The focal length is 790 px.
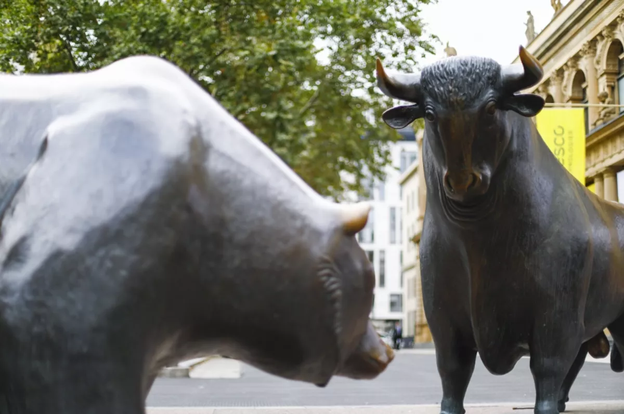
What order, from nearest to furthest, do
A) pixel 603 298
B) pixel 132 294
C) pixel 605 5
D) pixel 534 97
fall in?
pixel 132 294 → pixel 534 97 → pixel 603 298 → pixel 605 5

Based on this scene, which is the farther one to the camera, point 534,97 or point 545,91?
point 545,91

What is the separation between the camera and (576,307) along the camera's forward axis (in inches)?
160

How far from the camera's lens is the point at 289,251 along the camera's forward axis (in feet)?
5.45

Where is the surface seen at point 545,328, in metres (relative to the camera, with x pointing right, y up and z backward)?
(1.18, -0.61, -4.01)

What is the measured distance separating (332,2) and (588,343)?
13285 millimetres

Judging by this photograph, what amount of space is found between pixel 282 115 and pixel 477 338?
1285 cm

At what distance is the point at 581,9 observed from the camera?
108ft

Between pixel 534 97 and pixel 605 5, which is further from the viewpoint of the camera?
pixel 605 5

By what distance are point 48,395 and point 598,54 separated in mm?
33530

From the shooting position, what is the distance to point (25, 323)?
137 cm

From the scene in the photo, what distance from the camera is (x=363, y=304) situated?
1.82m

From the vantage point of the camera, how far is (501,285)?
407 cm

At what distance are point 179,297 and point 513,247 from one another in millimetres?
2828

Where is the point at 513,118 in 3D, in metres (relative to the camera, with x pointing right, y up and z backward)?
(1.03, 0.46, -4.05)

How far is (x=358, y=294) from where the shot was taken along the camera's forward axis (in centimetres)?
179

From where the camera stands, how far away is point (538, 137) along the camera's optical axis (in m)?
4.46

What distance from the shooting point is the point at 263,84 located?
17.4 metres

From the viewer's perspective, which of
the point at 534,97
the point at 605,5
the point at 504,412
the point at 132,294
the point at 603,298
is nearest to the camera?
the point at 132,294

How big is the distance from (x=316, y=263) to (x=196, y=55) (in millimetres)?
15278

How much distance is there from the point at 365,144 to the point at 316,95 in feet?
7.56

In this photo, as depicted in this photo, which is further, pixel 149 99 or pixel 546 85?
pixel 546 85

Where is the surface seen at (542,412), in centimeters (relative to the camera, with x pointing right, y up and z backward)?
(117, -104, -402)
